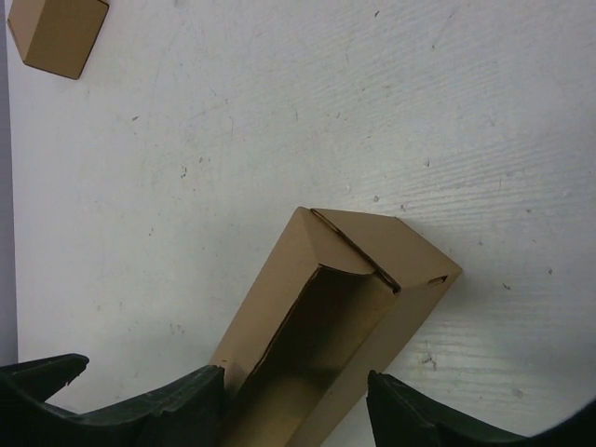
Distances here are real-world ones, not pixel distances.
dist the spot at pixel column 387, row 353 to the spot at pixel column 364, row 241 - 3.0 inches
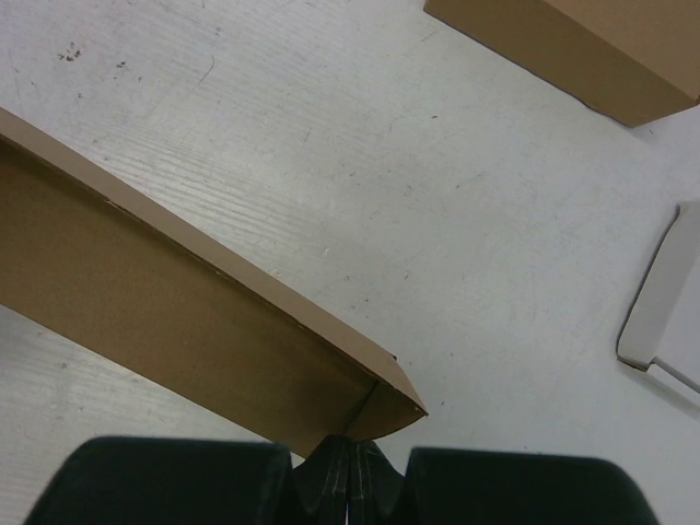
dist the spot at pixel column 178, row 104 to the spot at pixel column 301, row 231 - 3.9 inches
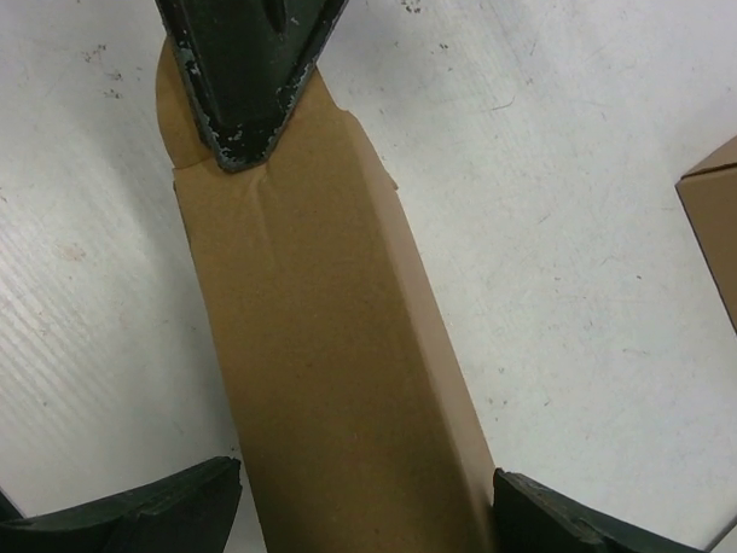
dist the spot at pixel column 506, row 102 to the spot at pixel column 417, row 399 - 8.2 inches
